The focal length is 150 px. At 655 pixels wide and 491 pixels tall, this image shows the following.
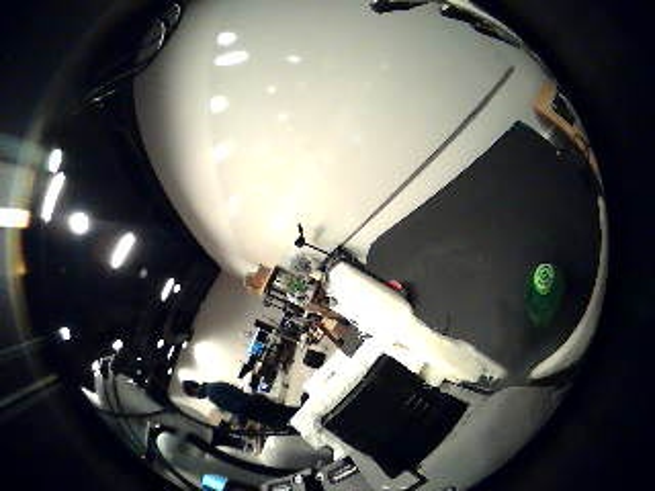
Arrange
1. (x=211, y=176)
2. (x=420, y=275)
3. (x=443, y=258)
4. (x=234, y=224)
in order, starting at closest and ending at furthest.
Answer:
1. (x=443, y=258)
2. (x=420, y=275)
3. (x=211, y=176)
4. (x=234, y=224)

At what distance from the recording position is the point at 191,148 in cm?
102.7

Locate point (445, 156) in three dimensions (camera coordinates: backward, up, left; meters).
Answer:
(-0.566, 0.390, -0.557)

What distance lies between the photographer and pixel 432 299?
17.60 inches

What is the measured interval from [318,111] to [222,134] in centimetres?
71.0

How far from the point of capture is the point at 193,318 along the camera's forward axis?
383.9 cm

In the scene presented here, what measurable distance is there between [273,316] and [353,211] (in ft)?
15.78

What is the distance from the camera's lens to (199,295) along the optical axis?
159.44 inches

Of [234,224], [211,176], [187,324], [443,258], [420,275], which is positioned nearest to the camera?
[443,258]

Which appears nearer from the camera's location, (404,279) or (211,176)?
(404,279)

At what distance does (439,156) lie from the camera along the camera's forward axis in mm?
575

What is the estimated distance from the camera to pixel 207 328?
3.86 m

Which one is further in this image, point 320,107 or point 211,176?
point 211,176

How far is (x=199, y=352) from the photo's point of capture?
3396 mm

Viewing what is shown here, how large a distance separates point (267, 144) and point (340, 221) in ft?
2.33

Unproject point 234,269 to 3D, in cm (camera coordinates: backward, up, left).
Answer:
(-378.3, -72.2, 231.5)

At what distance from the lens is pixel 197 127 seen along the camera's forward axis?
83.8 cm

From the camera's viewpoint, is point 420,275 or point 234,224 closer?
point 420,275

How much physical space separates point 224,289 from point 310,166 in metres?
5.28

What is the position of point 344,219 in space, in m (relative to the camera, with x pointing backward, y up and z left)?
(-1.123, 0.150, -0.147)

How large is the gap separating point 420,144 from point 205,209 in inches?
93.71

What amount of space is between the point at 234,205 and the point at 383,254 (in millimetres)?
1454

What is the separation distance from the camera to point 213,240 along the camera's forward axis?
267.4cm
